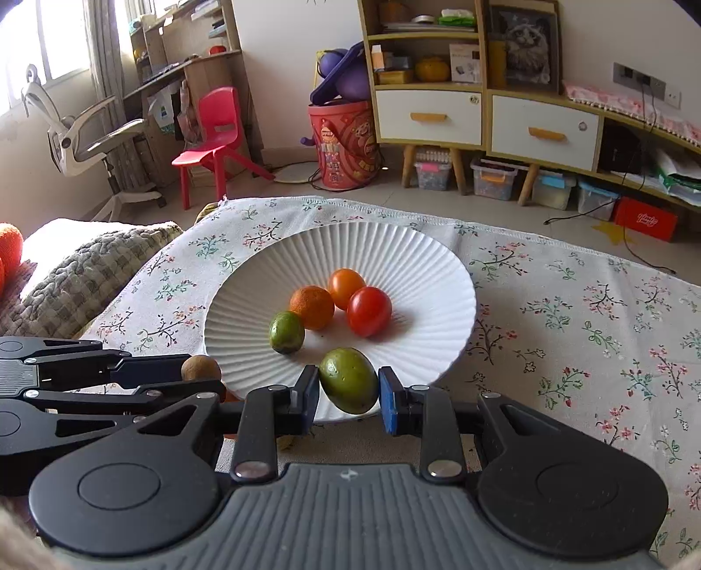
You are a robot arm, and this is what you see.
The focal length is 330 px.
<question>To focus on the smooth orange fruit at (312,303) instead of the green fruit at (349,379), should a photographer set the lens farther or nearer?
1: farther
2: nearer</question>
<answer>1</answer>
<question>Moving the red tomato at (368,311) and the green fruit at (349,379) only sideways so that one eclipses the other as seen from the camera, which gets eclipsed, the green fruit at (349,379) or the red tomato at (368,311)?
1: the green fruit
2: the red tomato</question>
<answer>2</answer>
